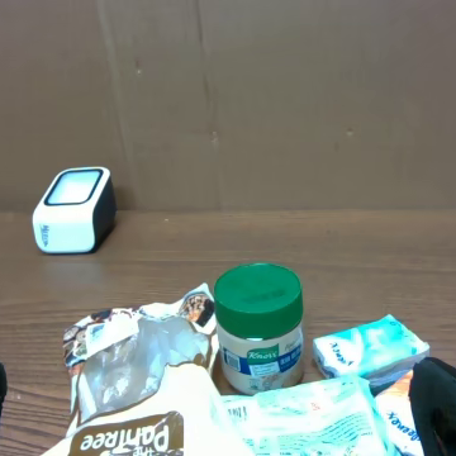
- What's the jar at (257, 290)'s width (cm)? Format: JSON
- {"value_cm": 6.0}
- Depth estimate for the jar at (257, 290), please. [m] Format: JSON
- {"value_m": 0.298}
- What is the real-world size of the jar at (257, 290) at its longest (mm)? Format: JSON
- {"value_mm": 93}
